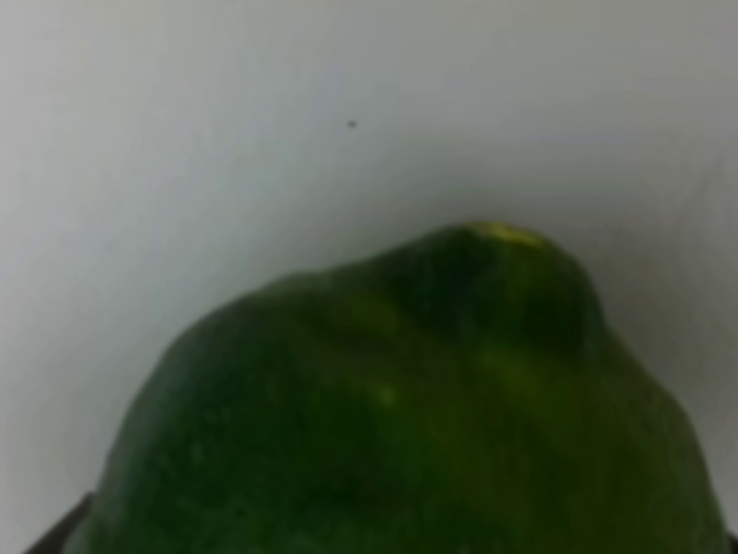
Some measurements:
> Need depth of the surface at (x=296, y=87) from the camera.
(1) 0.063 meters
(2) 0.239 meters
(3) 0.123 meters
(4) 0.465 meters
3
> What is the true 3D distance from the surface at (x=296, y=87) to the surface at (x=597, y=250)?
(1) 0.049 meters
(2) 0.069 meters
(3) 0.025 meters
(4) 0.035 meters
1
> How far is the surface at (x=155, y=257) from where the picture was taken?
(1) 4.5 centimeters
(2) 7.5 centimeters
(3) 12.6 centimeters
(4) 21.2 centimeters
3
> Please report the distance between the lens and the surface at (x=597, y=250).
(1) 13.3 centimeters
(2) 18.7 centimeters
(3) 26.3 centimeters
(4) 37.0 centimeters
1
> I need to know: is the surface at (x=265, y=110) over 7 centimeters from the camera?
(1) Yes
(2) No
1
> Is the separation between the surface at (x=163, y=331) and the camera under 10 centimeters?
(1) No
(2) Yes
1
